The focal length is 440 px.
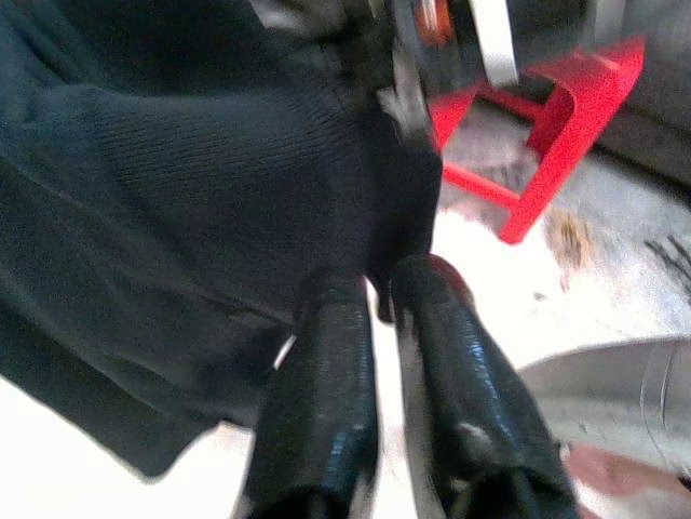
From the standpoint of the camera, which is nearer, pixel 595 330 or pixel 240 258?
pixel 240 258

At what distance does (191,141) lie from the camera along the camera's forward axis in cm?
10.4

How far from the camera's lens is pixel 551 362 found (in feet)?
1.34

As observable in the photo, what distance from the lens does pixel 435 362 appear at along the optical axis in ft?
0.20

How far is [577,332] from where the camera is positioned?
3.089ft

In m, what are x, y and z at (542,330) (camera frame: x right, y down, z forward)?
(0.412, 0.156, 0.919)

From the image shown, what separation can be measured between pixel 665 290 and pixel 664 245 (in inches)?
5.07

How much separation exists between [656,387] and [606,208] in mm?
970

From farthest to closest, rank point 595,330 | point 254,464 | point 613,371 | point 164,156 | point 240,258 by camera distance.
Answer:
1. point 595,330
2. point 613,371
3. point 240,258
4. point 164,156
5. point 254,464

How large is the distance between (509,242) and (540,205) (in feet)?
0.46

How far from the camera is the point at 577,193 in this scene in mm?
1133

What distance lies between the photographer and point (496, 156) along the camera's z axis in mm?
1134

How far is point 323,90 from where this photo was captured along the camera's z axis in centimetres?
11.3

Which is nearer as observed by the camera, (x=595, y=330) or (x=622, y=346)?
(x=622, y=346)

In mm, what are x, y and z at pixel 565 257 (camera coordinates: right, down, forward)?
(517, 2, 1033)

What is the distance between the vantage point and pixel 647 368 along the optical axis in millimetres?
312

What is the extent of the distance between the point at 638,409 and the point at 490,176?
864 millimetres

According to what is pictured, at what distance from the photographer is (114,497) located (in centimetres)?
66.2

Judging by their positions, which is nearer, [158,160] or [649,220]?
[158,160]

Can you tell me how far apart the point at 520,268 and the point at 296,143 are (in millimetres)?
967

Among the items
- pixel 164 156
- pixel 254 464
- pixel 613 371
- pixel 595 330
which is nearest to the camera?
pixel 254 464

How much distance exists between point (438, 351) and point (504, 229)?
39.44 inches

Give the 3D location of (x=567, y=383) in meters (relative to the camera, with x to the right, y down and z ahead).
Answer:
(0.186, 0.107, 0.368)
